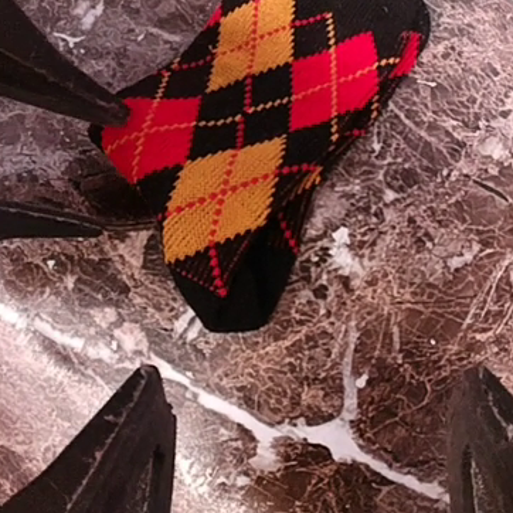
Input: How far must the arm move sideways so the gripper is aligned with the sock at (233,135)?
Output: left 3 centimetres
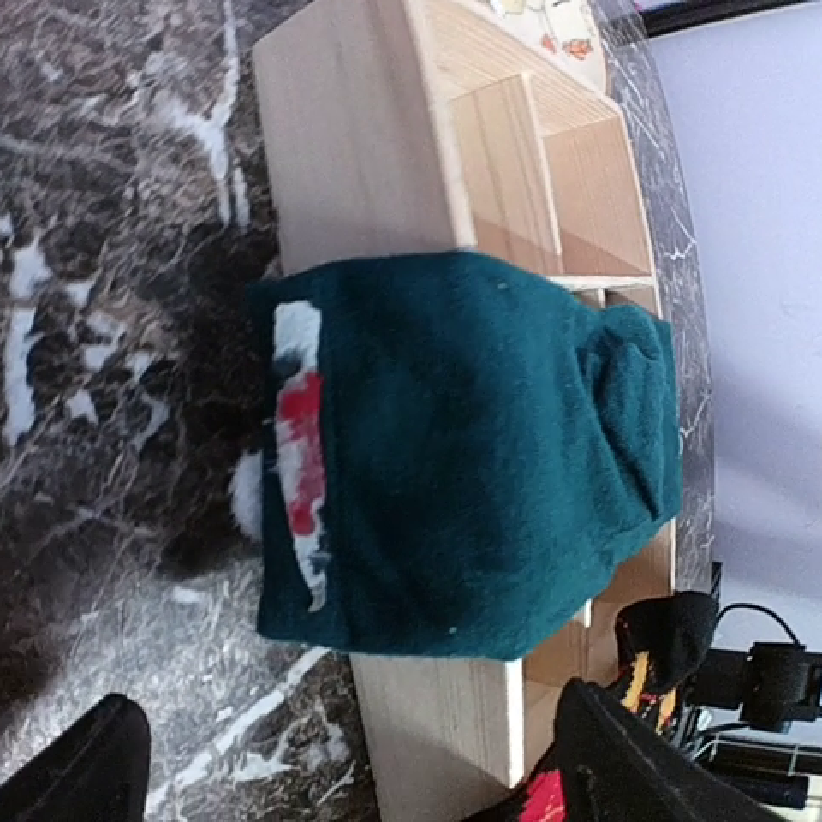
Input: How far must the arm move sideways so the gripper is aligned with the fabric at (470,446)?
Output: right 2 centimetres
